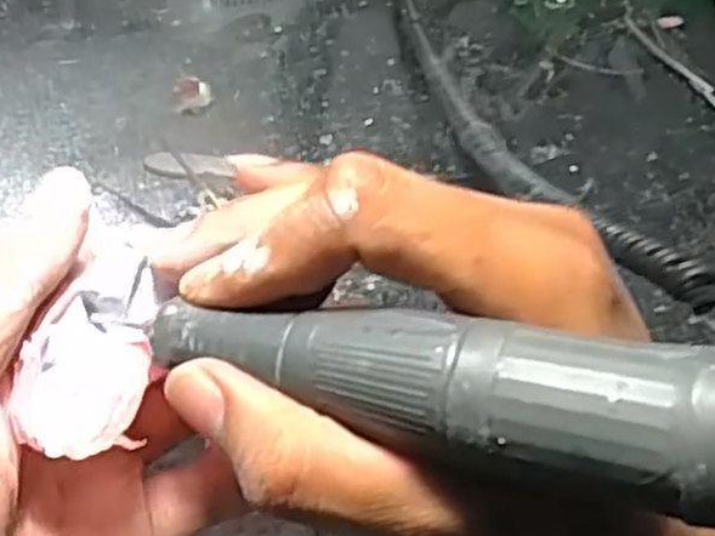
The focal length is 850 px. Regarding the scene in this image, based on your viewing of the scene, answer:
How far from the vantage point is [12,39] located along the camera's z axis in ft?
1.349

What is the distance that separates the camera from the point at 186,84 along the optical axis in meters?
0.394

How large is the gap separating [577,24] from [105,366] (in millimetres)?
360

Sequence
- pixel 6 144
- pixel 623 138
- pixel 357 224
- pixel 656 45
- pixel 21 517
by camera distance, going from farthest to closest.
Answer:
pixel 656 45, pixel 623 138, pixel 6 144, pixel 21 517, pixel 357 224

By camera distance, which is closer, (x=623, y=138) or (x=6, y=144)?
(x=6, y=144)

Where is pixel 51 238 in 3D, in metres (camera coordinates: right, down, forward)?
(-0.069, -0.007, 0.191)

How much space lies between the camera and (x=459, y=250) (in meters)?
0.161

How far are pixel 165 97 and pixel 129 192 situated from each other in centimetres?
6.8

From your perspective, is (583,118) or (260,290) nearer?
(260,290)

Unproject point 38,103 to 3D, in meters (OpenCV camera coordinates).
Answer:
(-0.145, -0.075, 0.381)

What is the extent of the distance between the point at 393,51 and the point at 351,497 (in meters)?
0.318

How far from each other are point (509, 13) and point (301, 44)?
124 millimetres

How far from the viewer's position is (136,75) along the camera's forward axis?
15.84 inches

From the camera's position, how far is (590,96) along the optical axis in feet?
1.402

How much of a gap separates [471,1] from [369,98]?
0.115 m

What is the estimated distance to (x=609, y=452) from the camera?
14.0cm

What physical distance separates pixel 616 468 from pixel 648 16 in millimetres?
403

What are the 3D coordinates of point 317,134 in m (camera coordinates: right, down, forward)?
(-0.018, -0.062, 0.386)

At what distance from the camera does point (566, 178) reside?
15.01 inches

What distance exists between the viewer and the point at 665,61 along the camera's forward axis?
45.3 centimetres

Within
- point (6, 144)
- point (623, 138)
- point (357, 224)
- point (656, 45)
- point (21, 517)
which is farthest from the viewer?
point (656, 45)

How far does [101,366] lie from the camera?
20.7 cm

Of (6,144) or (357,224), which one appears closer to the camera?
(357,224)
